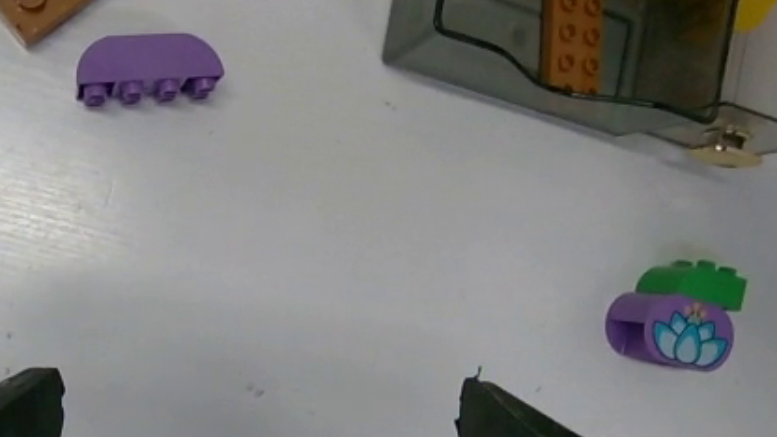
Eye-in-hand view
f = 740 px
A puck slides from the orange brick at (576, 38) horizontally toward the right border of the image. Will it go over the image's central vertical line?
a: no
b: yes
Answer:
a
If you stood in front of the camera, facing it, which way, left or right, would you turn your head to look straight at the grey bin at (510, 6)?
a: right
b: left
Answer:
b
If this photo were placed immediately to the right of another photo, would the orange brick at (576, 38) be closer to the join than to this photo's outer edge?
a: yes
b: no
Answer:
b
